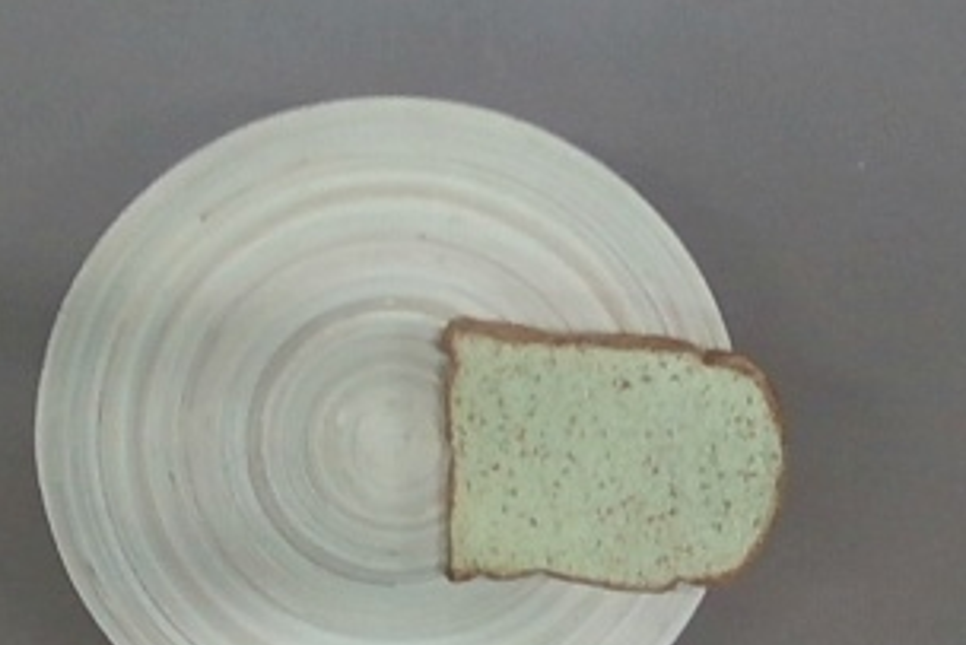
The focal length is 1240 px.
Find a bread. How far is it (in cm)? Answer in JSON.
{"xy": [621, 459], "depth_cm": 51.6}
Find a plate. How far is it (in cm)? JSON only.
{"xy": [239, 395], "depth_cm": 53.6}
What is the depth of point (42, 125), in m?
0.504
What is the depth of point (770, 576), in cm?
59.0
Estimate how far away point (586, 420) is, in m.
0.515
